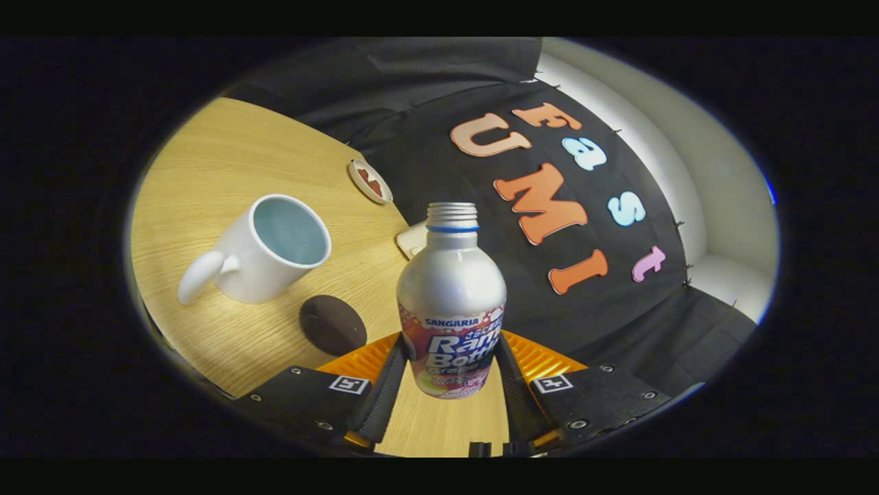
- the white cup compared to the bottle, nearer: The bottle
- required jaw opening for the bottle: 6.1 cm
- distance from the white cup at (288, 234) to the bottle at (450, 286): 19.0 cm
